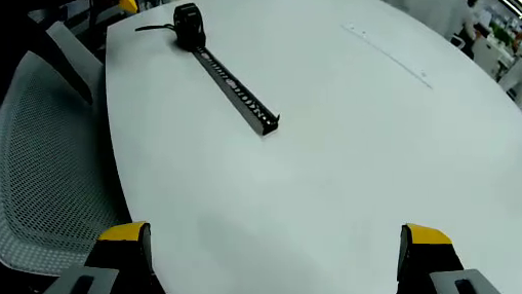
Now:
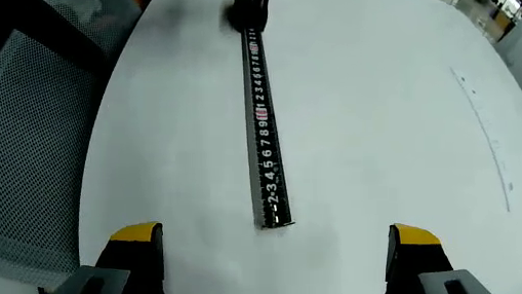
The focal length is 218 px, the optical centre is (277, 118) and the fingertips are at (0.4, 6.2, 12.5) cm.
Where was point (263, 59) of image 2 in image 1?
[219, 63]
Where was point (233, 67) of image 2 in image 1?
[199, 77]
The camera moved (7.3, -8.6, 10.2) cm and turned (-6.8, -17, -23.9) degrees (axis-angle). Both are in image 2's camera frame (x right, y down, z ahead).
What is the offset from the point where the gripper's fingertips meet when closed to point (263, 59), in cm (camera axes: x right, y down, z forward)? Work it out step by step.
In image 1: (219, 63)
Lens distortion: small
Without the rotation = (219, 63) rotated by (6.8, 17, 23.9) degrees = (315, 30)
Disparity in x = 315 − 263 = 52 px
Pixels from centre = 315 − 277 = 38 px
Depth = (focal length × move right − pixels from centre × move ahead) ÷ disparity = (218 × 7.3 − 38 × 10.2) ÷ 52 = (1591.4 − 387.6) ÷ 52 = 1203.8 ÷ 52 = 23.1 cm
Right of the camera = (x − centre x) × depth ÷ focal length = (263 − 277) × 23.1 ÷ 218 = -1.5 cm
Down from the camera = (y − centre y) × depth ÷ focal length = (59 − 118) × 23.1 ÷ 218 = -6.3 cm
From the fingertips = (right, down, depth) − fingertips = (-1.5, -6.3, 23.1) − (0.4, 6.2, 12.5) = (-1.9, -12.5, 10.6) cm
Between the fingers? no
